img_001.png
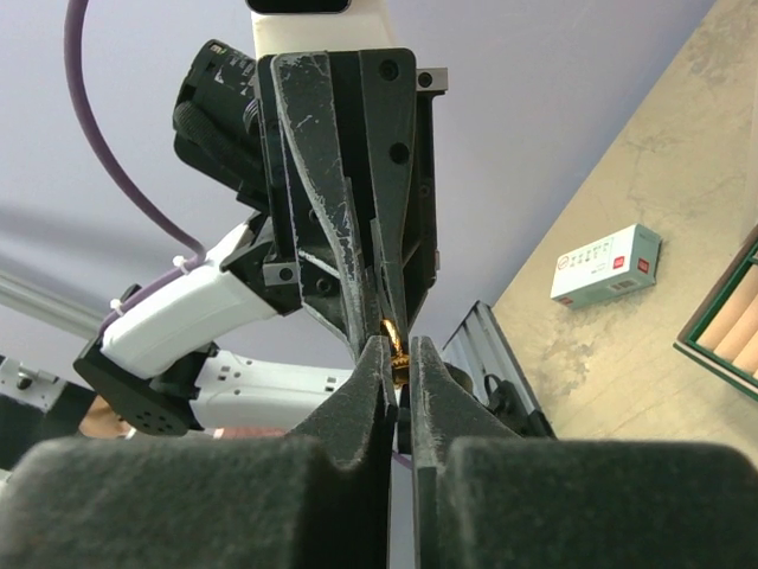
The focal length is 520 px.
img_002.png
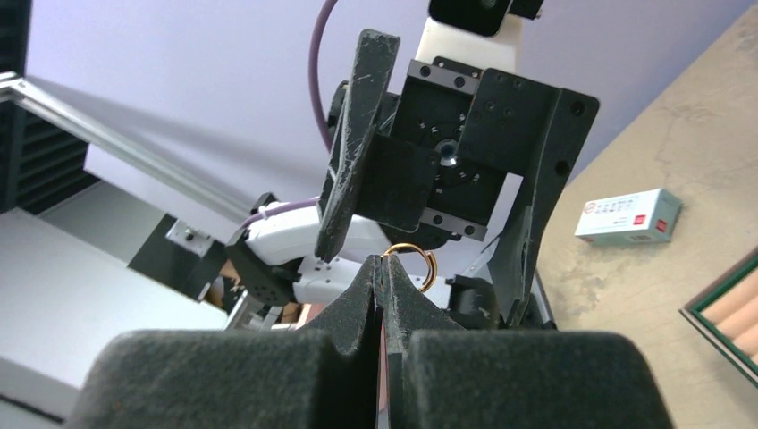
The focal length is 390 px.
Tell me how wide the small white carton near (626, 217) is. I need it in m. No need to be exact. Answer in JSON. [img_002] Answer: {"estimate_m": 0.06}
